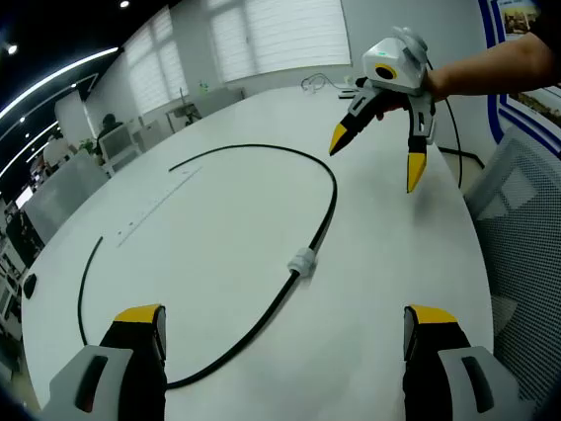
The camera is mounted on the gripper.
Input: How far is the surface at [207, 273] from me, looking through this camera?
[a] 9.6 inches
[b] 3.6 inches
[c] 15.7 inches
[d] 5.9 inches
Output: [a]
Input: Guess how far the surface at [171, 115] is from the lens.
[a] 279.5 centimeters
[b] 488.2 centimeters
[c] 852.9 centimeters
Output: [a]
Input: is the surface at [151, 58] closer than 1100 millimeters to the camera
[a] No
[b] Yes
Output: [a]
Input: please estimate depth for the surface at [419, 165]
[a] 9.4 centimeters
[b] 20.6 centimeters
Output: [b]
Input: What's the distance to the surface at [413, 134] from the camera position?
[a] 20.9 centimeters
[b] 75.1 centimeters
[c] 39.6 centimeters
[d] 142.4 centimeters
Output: [a]
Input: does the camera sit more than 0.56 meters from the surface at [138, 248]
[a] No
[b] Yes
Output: [a]
